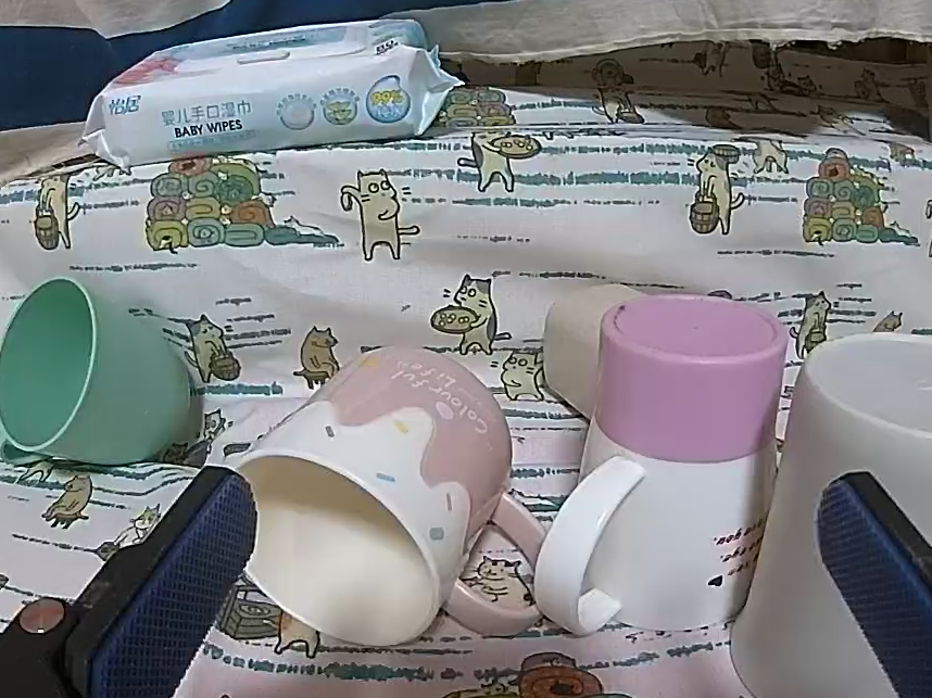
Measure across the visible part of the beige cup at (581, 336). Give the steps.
Physical size ≈ 6.8 cm
Endpoints: (557, 396), (603, 283)
Size in pixels = √((603 − 557)² + (396 − 283)²) = 122 px
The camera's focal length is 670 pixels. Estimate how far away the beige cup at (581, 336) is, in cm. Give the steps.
Distance from the camera = focal length × physical size / size in pixels = 670 × 6.8 / 122 = 37.3 cm
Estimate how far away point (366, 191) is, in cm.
35.2
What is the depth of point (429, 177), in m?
0.36
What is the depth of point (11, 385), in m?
0.28
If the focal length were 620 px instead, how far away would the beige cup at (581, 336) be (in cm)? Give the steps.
Distance from the camera = focal length × physical size / size in pixels = 620 × 6.8 / 122 = 34.6 cm
